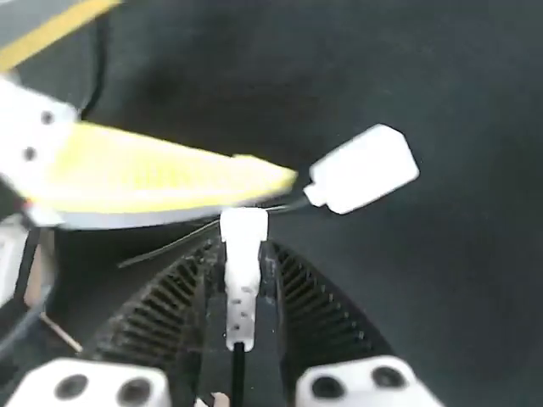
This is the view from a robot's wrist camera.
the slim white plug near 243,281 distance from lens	13 centimeters
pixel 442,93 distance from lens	21 centimeters
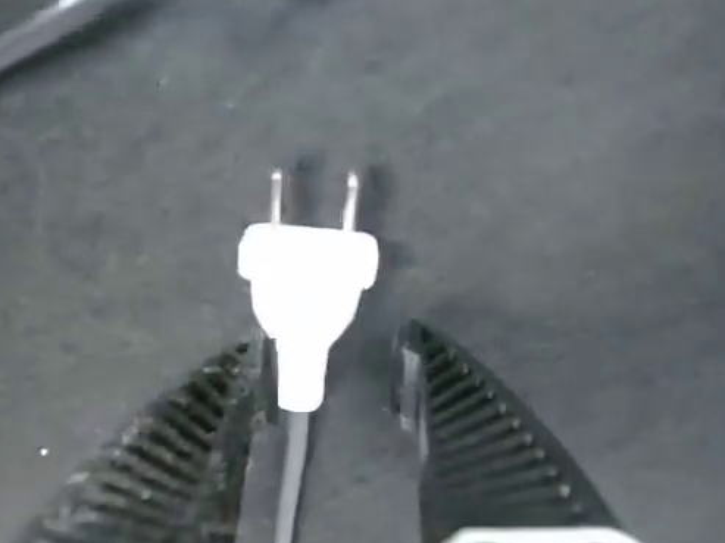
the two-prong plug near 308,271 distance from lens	12 centimeters
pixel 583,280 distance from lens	13 centimeters
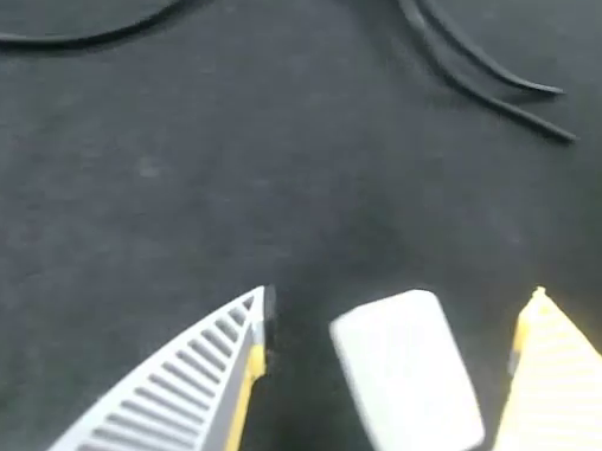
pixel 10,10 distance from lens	19 centimeters
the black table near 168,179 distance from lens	19 centimeters
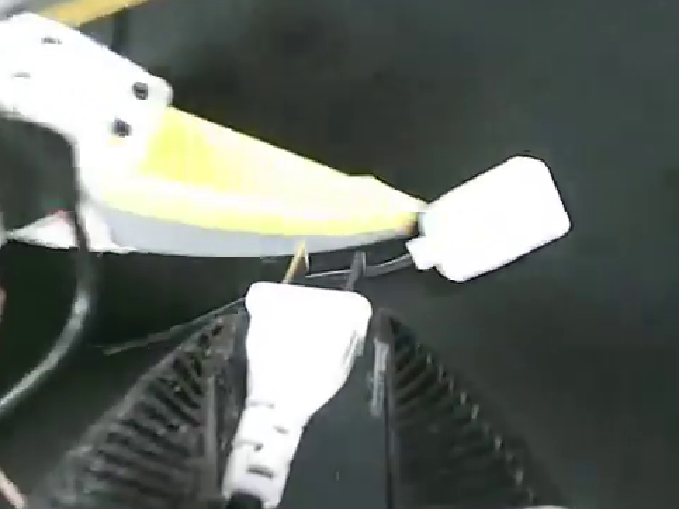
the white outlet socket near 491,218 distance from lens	23 centimeters
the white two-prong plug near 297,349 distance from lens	13 centimeters
